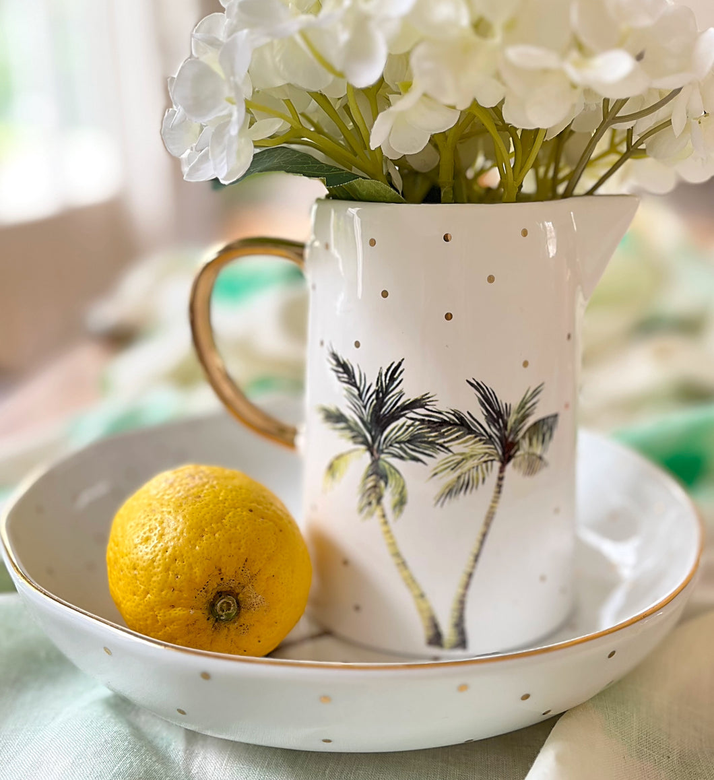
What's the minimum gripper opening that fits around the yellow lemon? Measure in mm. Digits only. 72
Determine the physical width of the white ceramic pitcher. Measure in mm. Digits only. 165
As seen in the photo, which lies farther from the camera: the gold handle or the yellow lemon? gold handle
